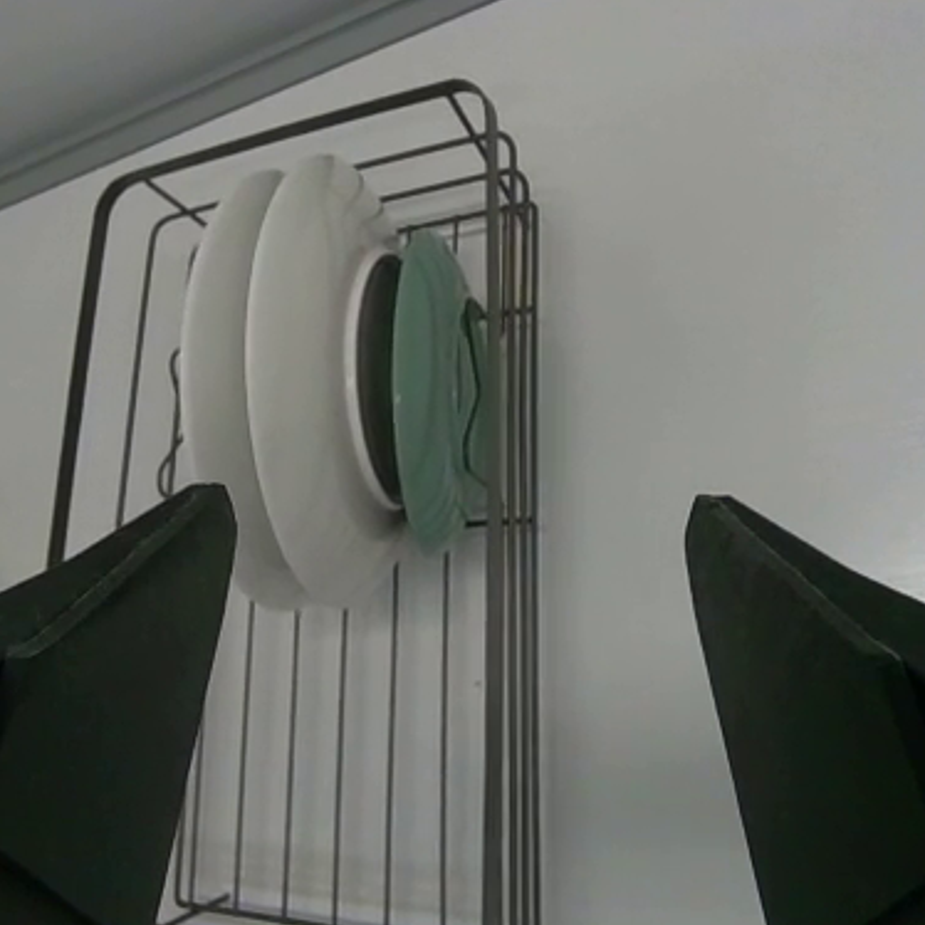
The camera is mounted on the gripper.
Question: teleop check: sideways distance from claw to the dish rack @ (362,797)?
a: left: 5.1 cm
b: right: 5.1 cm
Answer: a

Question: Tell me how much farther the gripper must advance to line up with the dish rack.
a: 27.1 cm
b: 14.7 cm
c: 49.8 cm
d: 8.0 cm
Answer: d

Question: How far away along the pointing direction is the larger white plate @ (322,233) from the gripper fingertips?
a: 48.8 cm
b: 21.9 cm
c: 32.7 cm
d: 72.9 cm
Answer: b

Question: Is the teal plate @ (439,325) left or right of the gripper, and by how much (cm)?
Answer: Left: 0.8 cm

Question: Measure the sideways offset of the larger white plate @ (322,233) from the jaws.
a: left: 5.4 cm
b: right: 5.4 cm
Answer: a

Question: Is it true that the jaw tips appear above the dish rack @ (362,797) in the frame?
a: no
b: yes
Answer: b

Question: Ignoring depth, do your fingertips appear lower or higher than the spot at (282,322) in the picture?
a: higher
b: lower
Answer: b

